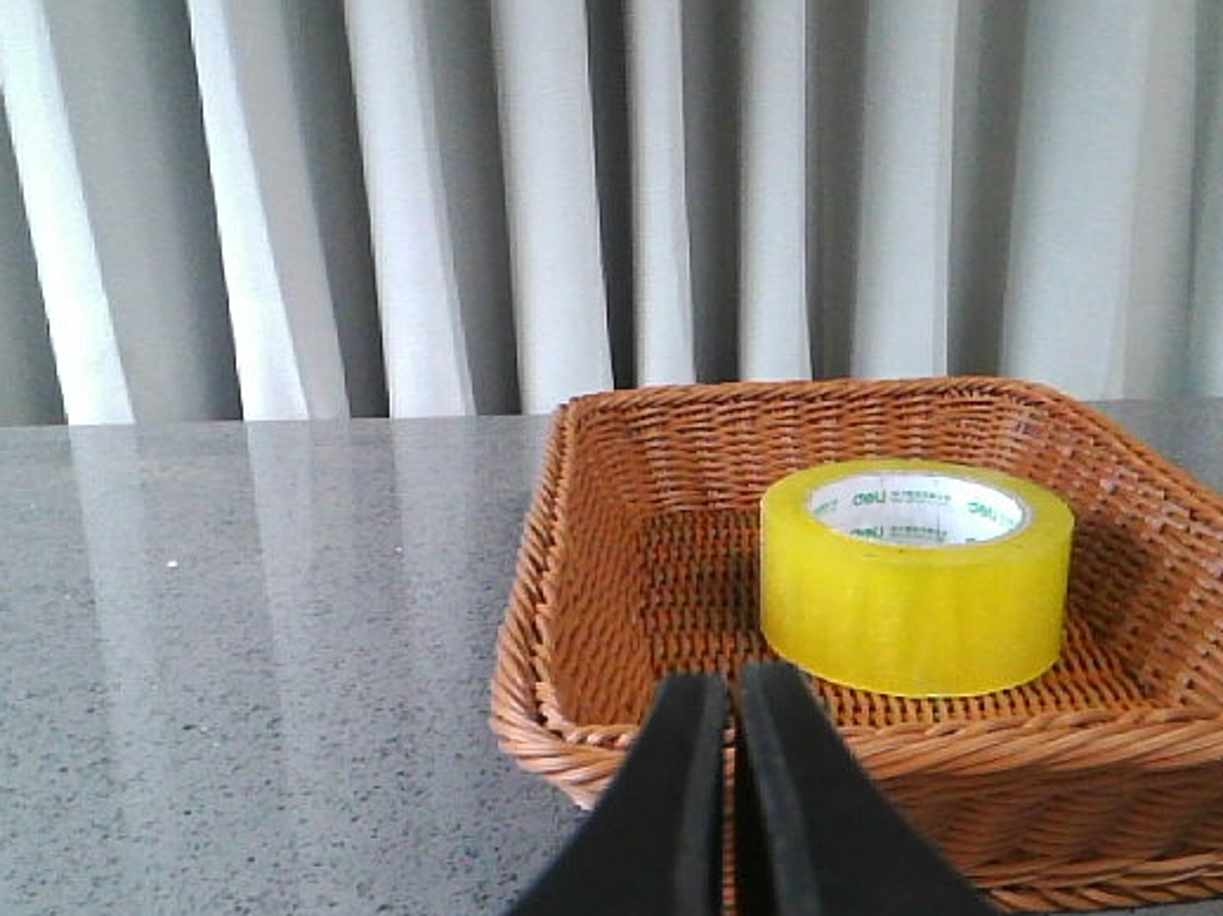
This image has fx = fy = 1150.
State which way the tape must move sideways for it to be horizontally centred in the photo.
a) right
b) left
b)
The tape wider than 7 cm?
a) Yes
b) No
a)
